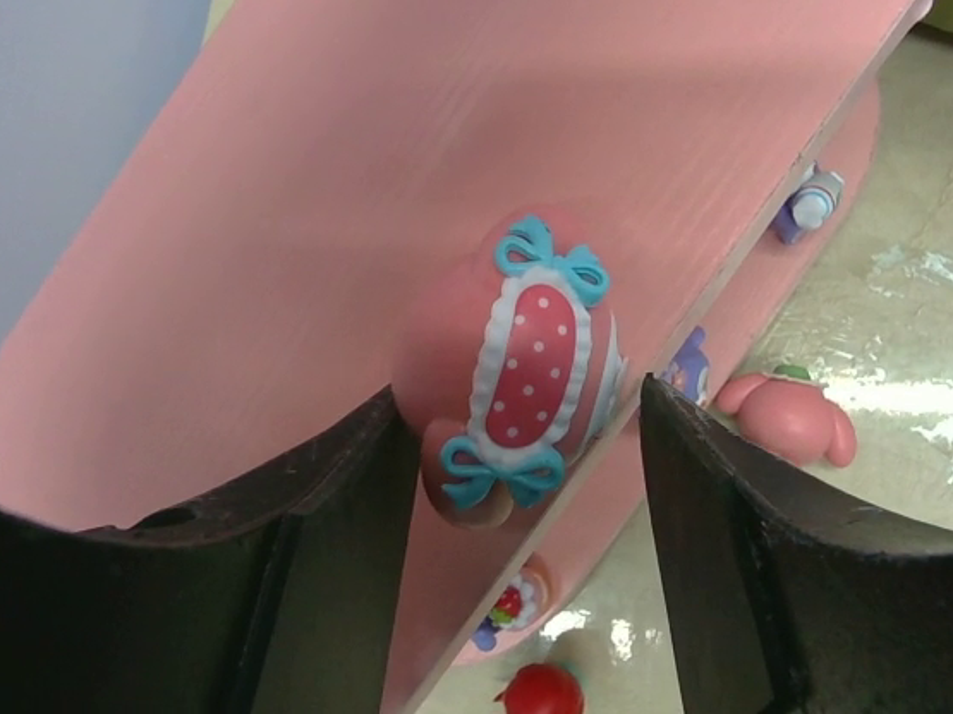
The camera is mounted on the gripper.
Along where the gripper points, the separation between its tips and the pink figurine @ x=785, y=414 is 2.7 inches.
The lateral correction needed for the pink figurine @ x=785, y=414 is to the right.
